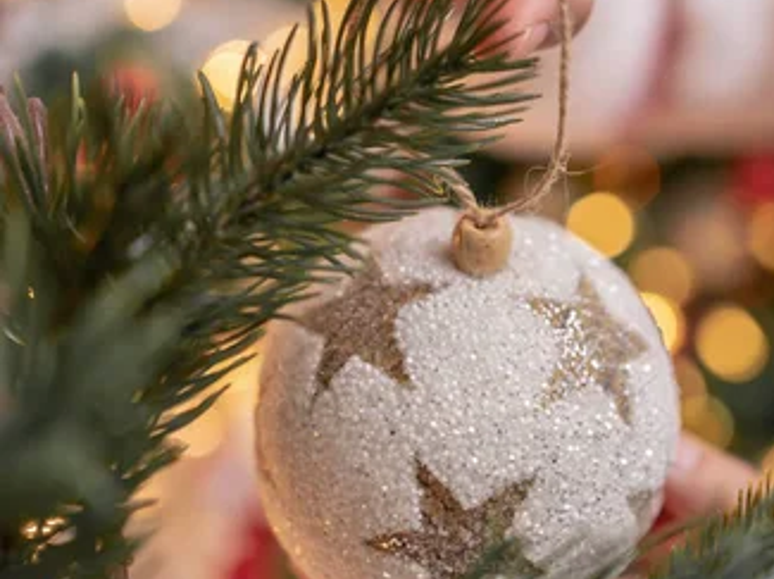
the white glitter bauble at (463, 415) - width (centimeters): 8
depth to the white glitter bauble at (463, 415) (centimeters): 35
